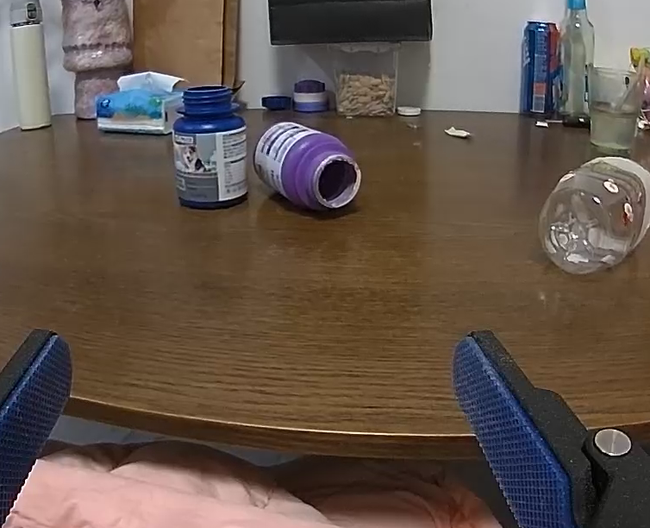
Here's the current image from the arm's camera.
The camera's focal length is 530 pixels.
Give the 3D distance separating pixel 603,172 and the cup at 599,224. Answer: They're about 3.5 cm apart.
